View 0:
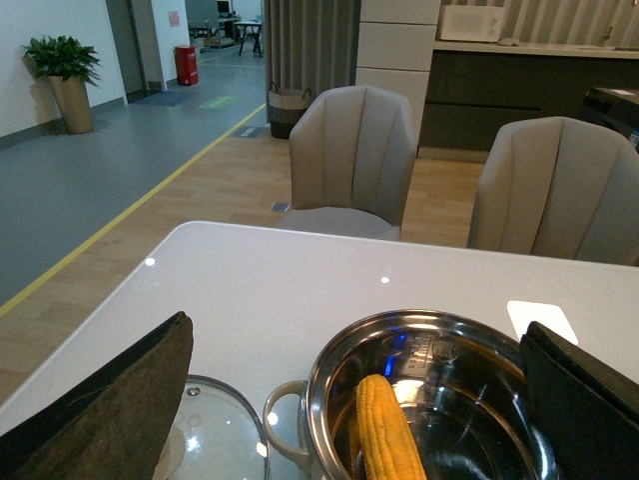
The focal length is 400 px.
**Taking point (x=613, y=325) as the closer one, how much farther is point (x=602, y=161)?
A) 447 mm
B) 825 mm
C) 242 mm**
A) 447 mm

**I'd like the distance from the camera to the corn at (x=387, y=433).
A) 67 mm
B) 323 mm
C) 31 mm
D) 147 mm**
B) 323 mm

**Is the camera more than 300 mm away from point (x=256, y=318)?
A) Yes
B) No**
A) Yes

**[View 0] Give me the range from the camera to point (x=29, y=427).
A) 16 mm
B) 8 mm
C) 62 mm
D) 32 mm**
C) 62 mm

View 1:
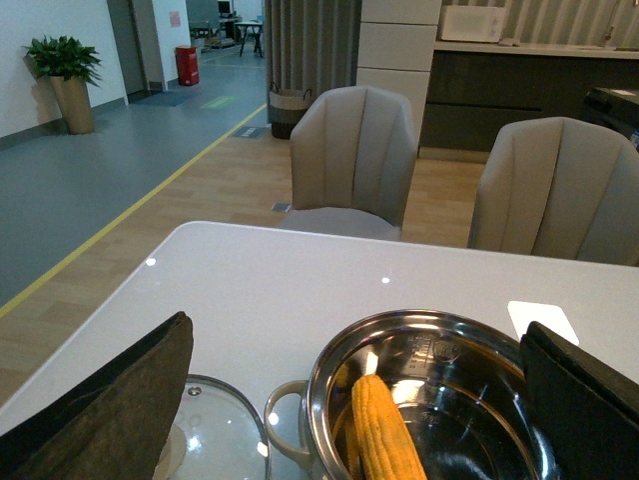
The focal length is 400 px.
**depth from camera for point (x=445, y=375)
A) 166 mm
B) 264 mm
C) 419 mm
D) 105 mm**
C) 419 mm

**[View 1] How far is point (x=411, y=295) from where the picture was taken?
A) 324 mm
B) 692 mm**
B) 692 mm

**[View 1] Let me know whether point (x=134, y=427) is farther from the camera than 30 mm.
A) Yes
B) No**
A) Yes

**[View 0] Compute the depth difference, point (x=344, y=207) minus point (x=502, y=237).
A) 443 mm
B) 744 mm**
A) 443 mm

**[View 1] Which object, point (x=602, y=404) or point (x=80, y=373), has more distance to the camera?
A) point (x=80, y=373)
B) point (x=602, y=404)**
A) point (x=80, y=373)

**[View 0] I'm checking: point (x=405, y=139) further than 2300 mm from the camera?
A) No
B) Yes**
A) No

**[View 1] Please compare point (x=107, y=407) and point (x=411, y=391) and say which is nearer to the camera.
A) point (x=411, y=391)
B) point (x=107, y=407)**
B) point (x=107, y=407)

